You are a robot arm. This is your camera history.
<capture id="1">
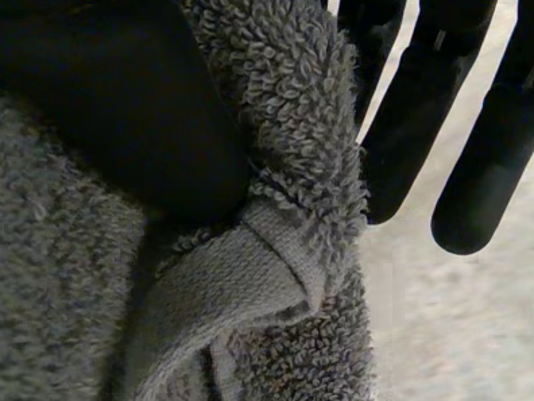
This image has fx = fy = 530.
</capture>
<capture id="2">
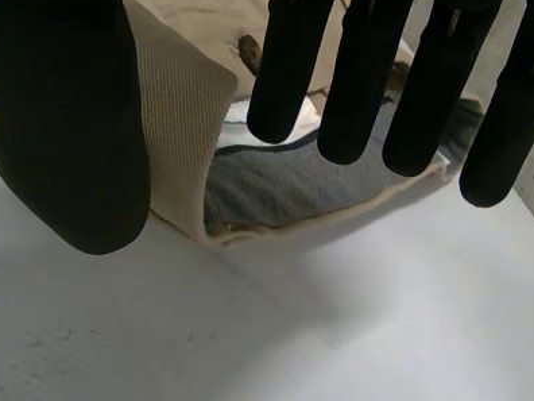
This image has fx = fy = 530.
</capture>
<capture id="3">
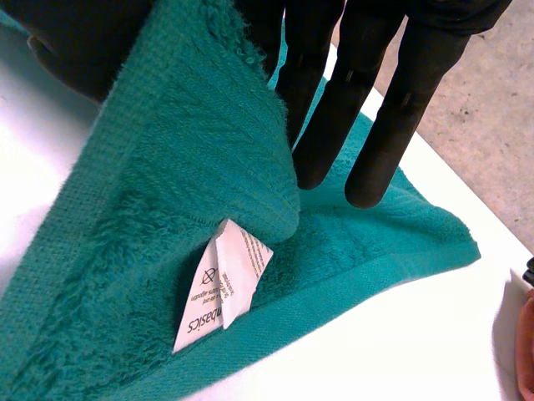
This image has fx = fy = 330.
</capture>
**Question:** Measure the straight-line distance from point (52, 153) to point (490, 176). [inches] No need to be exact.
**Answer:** Best guess: 25 inches.

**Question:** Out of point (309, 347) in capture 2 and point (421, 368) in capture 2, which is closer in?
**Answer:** Point (309, 347) in capture 2 is nearer.

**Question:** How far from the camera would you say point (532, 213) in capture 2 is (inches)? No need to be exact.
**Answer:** 22 inches from the camera.

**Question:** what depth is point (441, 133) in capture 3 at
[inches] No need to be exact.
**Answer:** Around 23 inches.

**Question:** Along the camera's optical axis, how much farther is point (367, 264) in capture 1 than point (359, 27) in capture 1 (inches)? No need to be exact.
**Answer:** Approximately 17 inches.

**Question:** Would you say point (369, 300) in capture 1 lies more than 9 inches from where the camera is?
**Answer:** Yes.

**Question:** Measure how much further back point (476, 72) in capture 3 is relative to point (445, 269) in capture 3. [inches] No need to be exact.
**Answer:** Something like 10 inches.

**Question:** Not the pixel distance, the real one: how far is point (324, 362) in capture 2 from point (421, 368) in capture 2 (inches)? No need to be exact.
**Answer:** approx 2 inches

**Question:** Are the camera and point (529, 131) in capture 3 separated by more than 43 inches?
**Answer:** No.

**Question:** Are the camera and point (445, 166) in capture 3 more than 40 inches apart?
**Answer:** No.

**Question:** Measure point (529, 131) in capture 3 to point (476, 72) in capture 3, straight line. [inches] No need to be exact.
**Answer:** Roughly 5 inches.

